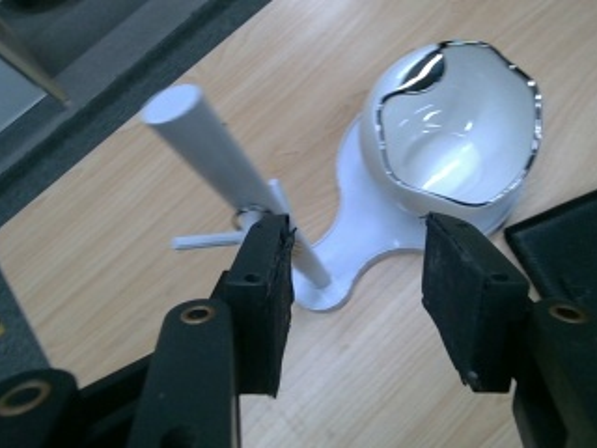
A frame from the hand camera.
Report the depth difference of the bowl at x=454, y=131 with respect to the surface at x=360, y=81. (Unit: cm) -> -6.7 centimetres
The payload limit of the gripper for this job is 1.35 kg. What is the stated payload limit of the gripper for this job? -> The stated payload limit of the gripper is 1.35 kg.
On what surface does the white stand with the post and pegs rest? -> On the wooden tabletop.
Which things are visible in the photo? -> The photo shows a white cup with a silver rim, a white stand with a post and pegs, a flat black object, a wooden tabletop and two black gripper fingers.
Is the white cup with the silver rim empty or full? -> It appears empty.
